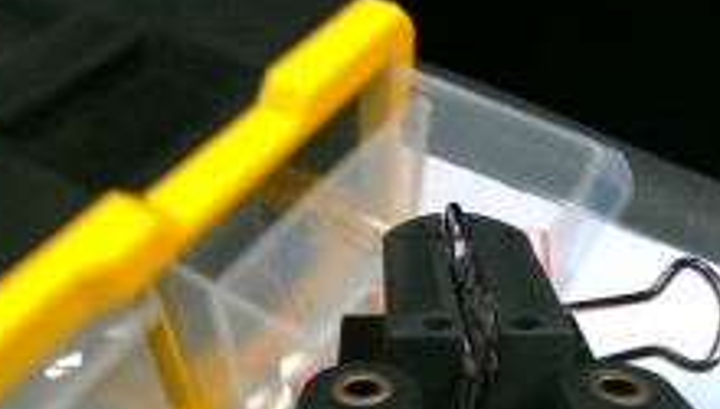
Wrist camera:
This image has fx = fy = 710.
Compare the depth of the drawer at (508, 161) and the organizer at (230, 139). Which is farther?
drawer
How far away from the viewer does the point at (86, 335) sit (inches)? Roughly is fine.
7
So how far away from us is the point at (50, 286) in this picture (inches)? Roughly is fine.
6
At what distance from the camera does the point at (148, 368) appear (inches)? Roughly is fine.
9
